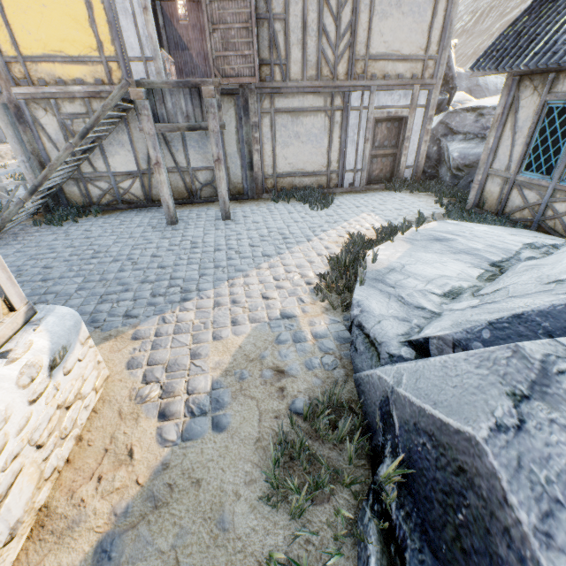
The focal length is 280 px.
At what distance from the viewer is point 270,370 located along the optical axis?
3164 millimetres

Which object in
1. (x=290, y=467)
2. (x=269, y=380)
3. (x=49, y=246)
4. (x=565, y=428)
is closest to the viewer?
(x=565, y=428)

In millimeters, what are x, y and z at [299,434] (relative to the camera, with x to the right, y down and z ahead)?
(139, 1286, 2400)

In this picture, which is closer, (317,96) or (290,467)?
(290,467)

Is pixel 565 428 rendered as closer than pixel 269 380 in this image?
Yes

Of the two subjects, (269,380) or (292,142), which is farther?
(292,142)

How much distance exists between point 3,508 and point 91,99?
8664 mm

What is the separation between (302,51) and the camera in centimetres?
752

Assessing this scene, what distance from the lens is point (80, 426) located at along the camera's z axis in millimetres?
2602

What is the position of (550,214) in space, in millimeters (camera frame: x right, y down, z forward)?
(5273, -1351, 5578)

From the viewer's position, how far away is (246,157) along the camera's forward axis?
8.52m

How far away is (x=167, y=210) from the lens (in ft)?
23.3

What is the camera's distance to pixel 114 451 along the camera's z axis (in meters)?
2.45

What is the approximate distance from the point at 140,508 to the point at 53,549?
540 mm

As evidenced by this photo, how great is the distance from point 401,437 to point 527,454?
0.87 metres

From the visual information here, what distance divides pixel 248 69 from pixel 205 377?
7644mm

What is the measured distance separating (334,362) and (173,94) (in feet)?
20.8

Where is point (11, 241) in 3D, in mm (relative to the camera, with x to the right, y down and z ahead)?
(-6353, -964, 6633)

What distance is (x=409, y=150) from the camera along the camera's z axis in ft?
30.9

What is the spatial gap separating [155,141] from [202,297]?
4162mm

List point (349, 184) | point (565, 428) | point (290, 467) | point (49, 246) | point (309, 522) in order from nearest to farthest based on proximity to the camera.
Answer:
point (565, 428) < point (309, 522) < point (290, 467) < point (49, 246) < point (349, 184)

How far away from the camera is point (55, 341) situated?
2.39 m

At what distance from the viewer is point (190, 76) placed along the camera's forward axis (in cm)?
1149
